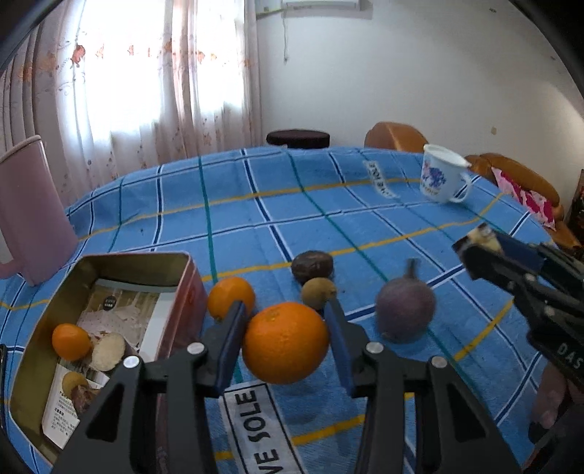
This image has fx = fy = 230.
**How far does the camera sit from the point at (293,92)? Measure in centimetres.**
201.3 centimeters

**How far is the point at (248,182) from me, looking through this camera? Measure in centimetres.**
34.6 centimeters

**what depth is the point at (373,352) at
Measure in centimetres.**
7.3 centimeters

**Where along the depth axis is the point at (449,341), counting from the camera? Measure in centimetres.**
14.2 centimeters

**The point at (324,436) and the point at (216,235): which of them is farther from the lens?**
the point at (216,235)

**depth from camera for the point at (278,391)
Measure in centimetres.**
12.6 centimeters

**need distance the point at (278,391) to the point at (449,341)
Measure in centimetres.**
14.8 centimeters

